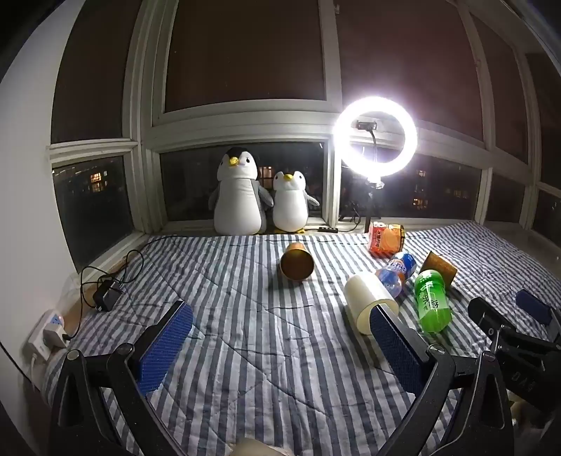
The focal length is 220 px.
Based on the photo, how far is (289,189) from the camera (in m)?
0.691

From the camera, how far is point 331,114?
2.081 ft

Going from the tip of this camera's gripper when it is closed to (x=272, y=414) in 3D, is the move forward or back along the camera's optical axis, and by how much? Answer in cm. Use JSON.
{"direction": "forward", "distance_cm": 6.7}

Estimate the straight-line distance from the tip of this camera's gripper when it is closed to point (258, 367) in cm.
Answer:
20.4

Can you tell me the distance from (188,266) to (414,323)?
53.9 cm

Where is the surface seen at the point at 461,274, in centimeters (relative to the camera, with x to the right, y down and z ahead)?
(49.5, 9.7, 43.5)

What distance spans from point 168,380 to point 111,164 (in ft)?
2.387

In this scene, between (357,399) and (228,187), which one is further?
(228,187)

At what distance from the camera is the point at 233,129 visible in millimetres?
657

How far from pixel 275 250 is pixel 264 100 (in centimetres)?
50.3

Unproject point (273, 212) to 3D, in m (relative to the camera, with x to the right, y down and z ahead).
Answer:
(-0.028, -0.091, 0.734)

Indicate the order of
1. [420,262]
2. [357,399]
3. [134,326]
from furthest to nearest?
[420,262], [134,326], [357,399]

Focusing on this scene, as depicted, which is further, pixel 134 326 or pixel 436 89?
pixel 436 89

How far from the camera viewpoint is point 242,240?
666 millimetres

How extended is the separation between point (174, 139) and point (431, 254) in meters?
0.877

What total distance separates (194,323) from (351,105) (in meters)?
0.673

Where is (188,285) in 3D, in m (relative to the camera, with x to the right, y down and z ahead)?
(-0.210, 0.104, 0.449)

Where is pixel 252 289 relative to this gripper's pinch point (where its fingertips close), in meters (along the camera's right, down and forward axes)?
(-0.061, 0.073, 0.316)

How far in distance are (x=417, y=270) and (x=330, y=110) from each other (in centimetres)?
58.1

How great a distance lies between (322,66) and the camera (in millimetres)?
585

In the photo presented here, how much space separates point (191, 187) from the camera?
0.796 metres

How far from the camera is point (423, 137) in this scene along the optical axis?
66.7 cm

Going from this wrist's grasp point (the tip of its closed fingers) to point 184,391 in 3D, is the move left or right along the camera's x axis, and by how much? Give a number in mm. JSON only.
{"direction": "left", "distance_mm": 132}

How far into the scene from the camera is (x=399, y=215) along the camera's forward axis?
85.7 centimetres

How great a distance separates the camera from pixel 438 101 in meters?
0.620

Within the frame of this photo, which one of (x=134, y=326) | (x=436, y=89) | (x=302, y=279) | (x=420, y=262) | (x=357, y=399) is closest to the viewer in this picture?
(x=357, y=399)
